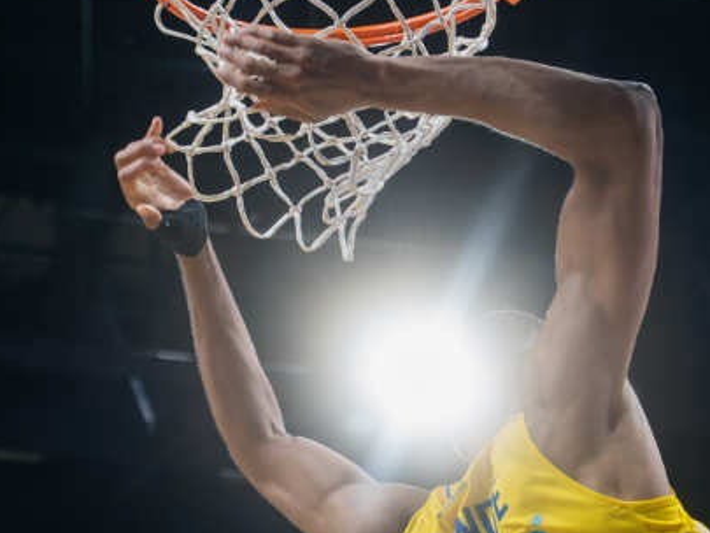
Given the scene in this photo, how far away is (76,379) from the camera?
9389 millimetres

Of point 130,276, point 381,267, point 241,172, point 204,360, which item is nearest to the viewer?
point 204,360

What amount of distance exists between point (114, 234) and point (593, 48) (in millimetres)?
3892

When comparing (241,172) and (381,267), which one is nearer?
(241,172)

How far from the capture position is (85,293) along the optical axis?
855 centimetres

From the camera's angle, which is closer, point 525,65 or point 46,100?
point 525,65

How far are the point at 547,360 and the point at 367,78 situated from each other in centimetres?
50

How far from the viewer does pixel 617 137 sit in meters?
2.55

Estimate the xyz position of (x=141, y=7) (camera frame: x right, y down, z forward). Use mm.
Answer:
(-880, -1064, 7748)

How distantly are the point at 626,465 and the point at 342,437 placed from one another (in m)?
6.60

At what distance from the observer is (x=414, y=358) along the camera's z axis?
8.98 m

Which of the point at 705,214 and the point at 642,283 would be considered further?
the point at 705,214

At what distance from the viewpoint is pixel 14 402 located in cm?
938

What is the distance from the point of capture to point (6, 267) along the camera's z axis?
1095 cm

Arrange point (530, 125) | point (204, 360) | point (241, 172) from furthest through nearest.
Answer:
1. point (241, 172)
2. point (204, 360)
3. point (530, 125)

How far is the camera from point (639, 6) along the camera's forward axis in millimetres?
7563

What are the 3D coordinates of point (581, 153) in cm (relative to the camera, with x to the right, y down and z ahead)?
(31, -15, 255)

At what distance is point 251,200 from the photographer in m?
8.03

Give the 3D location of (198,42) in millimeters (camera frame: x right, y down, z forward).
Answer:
(-279, -399, 3357)

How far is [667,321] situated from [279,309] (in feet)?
6.33

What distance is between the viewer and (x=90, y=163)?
8099mm

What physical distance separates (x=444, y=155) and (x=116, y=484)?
249 cm

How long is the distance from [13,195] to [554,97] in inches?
255
